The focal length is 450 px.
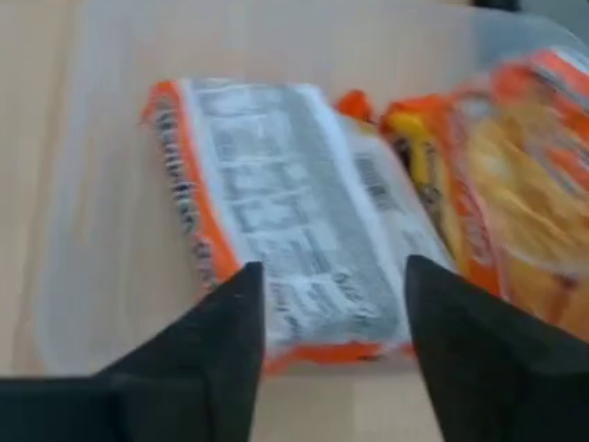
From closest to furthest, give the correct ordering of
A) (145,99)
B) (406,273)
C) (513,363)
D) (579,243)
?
(513,363)
(406,273)
(579,243)
(145,99)

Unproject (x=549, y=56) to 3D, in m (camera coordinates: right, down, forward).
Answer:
(0.103, -0.066, 0.180)

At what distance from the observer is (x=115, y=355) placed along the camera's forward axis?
0.182 metres

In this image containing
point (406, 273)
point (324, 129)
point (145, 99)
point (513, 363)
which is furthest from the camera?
point (145, 99)

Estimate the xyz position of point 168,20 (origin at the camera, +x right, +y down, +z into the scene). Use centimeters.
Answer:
(-6.5, -10.4, 22.8)

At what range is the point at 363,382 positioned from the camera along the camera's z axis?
0.201m

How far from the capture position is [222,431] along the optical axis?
6.6 centimetres

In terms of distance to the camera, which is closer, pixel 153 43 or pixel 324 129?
pixel 324 129

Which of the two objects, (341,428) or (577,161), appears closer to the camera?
(577,161)

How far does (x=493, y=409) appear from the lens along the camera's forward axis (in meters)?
0.069

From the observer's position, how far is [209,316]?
0.075 meters

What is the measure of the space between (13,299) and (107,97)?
9.8 centimetres

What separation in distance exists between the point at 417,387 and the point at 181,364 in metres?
0.172

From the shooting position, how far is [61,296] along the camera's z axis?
7.20 inches

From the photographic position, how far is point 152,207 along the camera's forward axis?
0.659ft

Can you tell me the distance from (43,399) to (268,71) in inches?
8.60

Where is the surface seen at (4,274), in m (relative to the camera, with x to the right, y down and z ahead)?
(-0.117, 0.022, 0.180)

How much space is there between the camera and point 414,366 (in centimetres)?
20.8

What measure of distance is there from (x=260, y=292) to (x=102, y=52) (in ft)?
0.595

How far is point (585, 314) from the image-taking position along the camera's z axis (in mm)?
157

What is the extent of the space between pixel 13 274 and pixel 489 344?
0.182m
